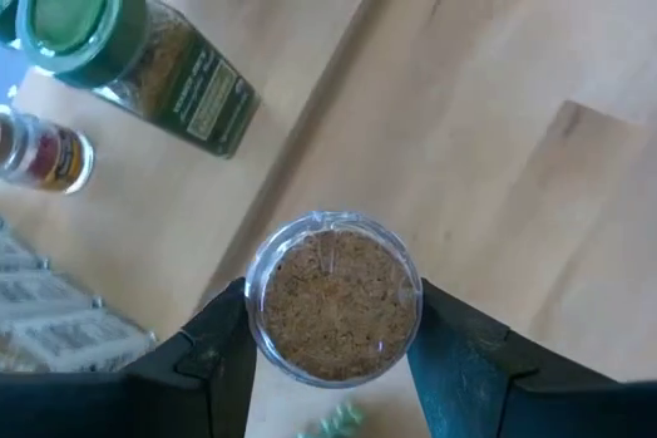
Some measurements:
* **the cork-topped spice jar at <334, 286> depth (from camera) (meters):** 0.080
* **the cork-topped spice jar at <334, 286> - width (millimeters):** 35
